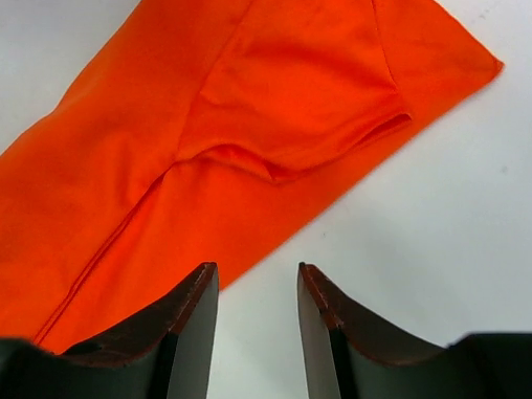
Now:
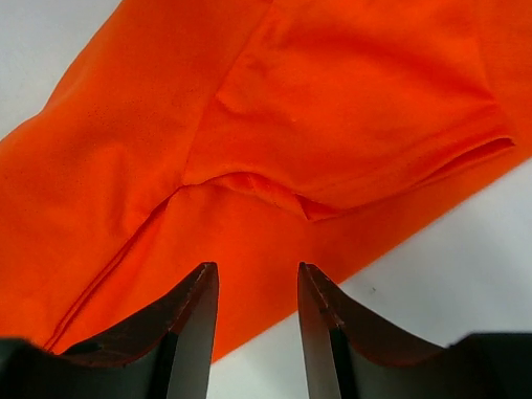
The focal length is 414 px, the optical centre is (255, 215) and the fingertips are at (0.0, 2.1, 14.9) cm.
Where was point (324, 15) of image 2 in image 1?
[276, 33]
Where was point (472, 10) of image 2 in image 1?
[377, 29]
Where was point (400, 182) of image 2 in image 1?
[336, 150]
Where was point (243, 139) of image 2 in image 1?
[223, 122]
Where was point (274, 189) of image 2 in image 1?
[247, 158]
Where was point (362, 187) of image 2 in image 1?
[310, 155]
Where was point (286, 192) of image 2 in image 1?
[256, 160]
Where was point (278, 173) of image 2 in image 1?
[250, 144]
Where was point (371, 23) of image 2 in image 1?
[309, 39]
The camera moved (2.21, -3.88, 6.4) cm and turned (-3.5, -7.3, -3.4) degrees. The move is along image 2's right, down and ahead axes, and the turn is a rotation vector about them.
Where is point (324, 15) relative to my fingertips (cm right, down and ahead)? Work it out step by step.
In image 1: (276, 33)
Lens distortion: small
Corrected for the turn = (276, 33) rotated by (3.5, 7.3, 3.4) degrees = (343, 2)
Parallax in x = 343 - 324 = 19 px
Pixels from centre = 343 - 255 = 88 px
Depth = (focal length * move right - pixels from centre * move ahead) / parallax = (414 * 2.21 - 88 * 6.4) / 19 = (914.94 - 563.2) / 19 = 351.74 / 19 = 18.5 cm
Right of the camera = (x - centre x) * depth / focal length = (324 - 255) * 18.5 / 414 = 3.1 cm
Down from the camera = (y - centre y) * depth / focal length = (15 - 215) * 18.5 / 414 = -8.9 cm
From the fingertips = (right, down, depth) - fingertips = (3.1, -8.9, 18.5) - (0.0, 2.1, 14.9) = (3.1, -11.0, 3.6) cm
Between the fingers? no
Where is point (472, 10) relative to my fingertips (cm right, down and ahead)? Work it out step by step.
In image 1: (377, 29)
Lens distortion: small, but there's too little parallax to triangulate reliably
Estimated depth ~ 17.3 cm
Right of the camera ~ 9.2 cm
Down from the camera ~ -8.7 cm
From the fingertips = (right, down, depth) - fingertips = (9.2, -8.7, 17.3) - (0.0, 2.1, 14.9) = (9.2, -10.8, 2.4) cm
Between the fingers? no
